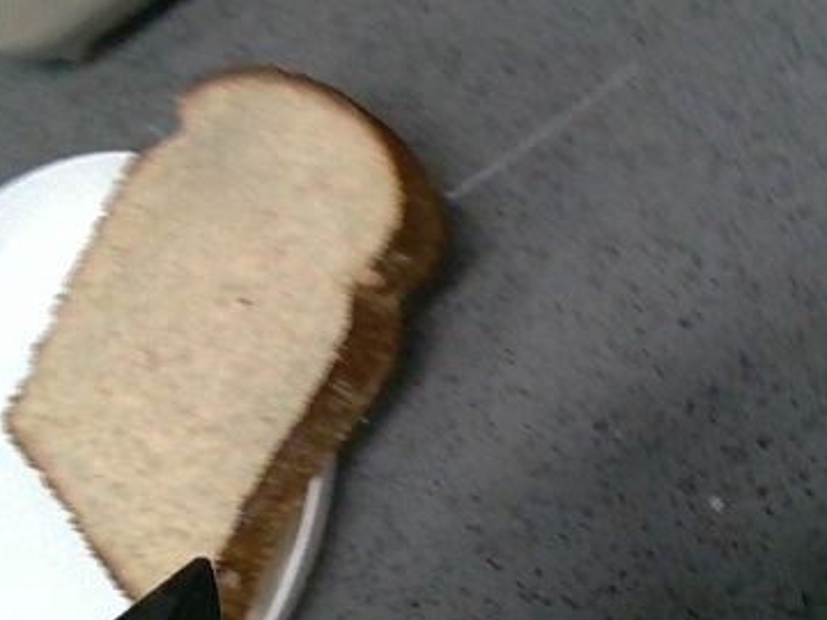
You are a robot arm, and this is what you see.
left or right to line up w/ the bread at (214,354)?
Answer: left
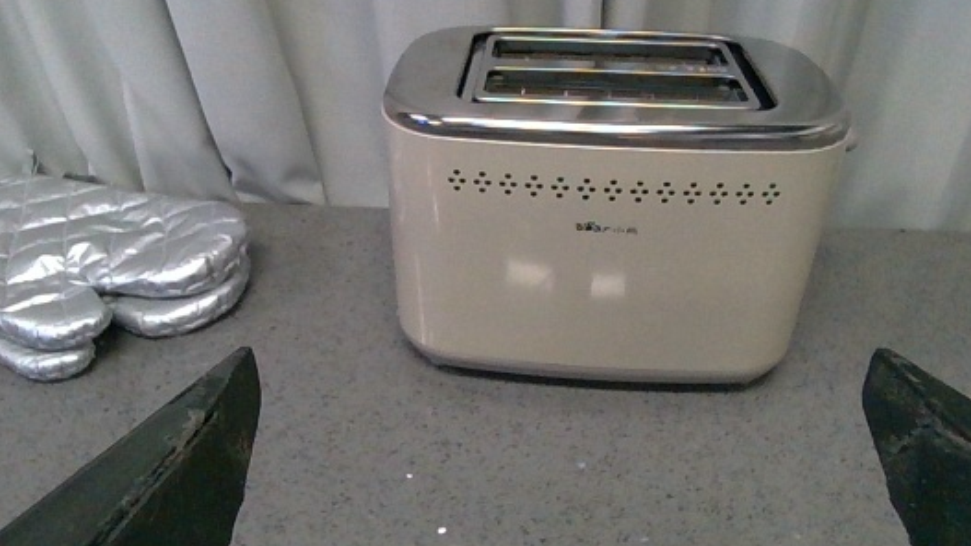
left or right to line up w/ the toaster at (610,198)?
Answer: right
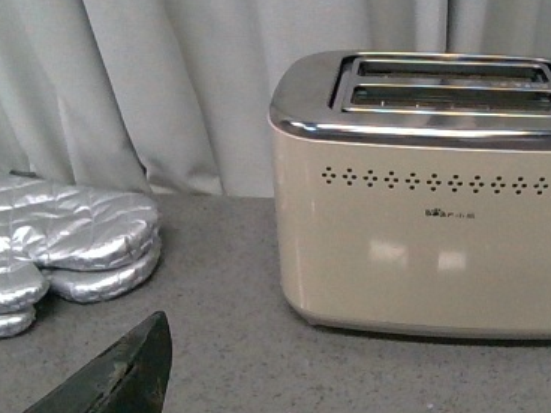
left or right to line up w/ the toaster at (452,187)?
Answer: right
